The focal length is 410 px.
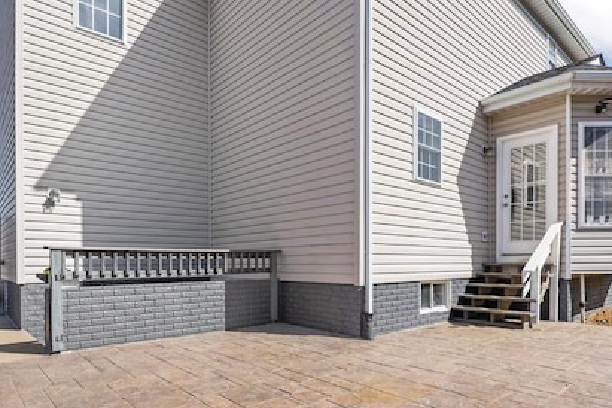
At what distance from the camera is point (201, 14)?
8.85 metres

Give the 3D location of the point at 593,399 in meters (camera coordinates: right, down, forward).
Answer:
(2.23, 1.53, 3.14)

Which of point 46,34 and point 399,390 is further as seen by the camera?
point 46,34

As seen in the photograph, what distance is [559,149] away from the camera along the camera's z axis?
23.8ft

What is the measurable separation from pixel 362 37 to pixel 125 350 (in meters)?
5.00

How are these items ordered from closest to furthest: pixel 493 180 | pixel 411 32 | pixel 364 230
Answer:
pixel 364 230
pixel 411 32
pixel 493 180

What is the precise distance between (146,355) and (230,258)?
6.94 feet

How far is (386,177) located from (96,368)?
14.0 feet

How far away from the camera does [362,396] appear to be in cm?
313

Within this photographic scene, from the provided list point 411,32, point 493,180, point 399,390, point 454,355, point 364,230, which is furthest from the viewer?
point 493,180

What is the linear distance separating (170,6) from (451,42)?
17.5 ft

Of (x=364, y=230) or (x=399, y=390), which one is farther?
(x=364, y=230)

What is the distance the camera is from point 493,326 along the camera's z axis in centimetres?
626

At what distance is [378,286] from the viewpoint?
5.58 meters

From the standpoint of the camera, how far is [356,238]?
549cm

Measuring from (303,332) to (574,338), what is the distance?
3591mm

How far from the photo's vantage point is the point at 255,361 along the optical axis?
4177 millimetres

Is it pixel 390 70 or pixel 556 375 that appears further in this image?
pixel 390 70

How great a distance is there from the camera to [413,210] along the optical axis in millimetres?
6319

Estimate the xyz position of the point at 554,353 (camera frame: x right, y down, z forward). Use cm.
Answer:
(280, 170, 459)

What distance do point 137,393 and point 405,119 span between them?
5071 mm

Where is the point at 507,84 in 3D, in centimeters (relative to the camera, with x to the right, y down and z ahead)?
(412, -242, 894)

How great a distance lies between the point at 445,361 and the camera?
167 inches
